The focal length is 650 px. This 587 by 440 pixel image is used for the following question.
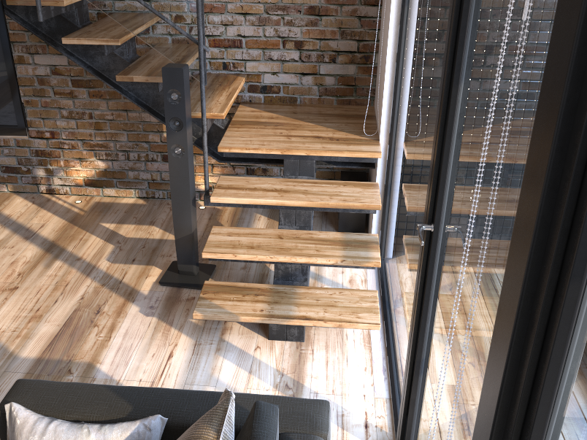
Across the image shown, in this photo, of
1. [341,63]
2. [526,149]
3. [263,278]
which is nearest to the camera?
[526,149]

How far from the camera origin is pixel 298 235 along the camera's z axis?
3.39 m

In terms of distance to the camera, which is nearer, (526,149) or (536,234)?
(536,234)

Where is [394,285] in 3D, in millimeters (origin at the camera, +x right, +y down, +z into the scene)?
(481, 314, 3095)

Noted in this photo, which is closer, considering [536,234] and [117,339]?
[536,234]

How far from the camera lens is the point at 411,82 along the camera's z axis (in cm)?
285

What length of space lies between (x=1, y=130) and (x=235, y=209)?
1.63 meters

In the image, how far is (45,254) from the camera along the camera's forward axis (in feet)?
12.8

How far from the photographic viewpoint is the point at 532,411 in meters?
1.01

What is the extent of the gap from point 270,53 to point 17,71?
1.72 metres

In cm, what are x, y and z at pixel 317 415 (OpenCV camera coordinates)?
(7, 57, 188)

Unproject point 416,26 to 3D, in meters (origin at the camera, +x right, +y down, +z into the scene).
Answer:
(0.52, -0.82, 2.77)

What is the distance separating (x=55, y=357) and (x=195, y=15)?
5.81ft

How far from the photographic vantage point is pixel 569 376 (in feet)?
3.00

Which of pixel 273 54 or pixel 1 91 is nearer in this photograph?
pixel 1 91

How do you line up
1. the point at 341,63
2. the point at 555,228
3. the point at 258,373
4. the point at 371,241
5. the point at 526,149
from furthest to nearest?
the point at 341,63 > the point at 371,241 > the point at 258,373 > the point at 526,149 > the point at 555,228

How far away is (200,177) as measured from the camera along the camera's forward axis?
15.0ft

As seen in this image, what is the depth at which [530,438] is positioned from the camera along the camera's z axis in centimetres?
101

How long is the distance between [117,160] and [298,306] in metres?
2.09

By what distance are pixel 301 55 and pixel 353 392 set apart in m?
2.25

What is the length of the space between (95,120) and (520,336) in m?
3.93

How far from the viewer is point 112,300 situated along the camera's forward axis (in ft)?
11.3

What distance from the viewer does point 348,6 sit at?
13.2 feet
